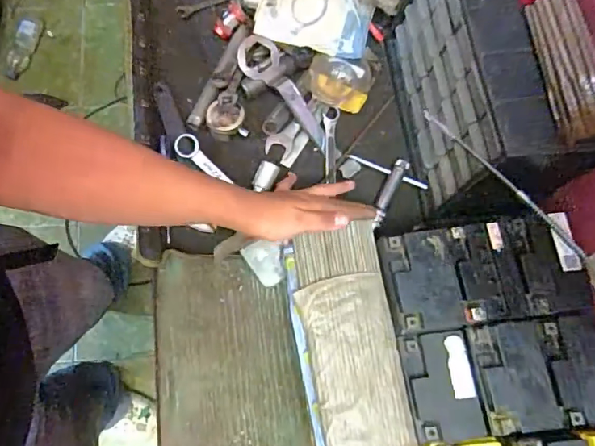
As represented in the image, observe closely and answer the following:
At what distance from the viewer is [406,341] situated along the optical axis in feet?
1.797

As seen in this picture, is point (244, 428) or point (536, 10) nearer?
point (536, 10)

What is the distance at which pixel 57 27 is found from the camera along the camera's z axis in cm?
153.7

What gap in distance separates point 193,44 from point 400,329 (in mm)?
529

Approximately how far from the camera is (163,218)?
0.469 metres

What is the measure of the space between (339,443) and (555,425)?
0.709ft

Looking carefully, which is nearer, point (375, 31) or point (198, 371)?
point (198, 371)

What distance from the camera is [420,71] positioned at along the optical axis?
25.16 inches

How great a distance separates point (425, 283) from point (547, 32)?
0.276 m

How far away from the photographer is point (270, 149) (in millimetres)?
677

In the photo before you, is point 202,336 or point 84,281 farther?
point 84,281

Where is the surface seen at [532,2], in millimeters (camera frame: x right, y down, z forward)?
(228, -218, 504)

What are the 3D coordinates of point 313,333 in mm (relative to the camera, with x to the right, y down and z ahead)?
(15, 124, 539)

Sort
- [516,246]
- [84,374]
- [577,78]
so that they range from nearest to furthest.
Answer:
1. [577,78]
2. [516,246]
3. [84,374]

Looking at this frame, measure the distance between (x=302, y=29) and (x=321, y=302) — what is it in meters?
0.395

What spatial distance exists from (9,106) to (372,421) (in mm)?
455

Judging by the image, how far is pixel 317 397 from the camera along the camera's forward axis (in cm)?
52.4

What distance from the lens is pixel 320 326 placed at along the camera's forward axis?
538 mm

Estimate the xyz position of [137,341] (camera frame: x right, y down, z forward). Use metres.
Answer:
(-0.450, 0.332, 1.285)

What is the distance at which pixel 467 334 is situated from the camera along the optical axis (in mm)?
542

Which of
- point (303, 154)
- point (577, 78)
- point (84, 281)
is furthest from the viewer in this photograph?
point (84, 281)

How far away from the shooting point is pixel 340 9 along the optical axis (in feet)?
2.279

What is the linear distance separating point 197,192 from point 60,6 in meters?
1.492
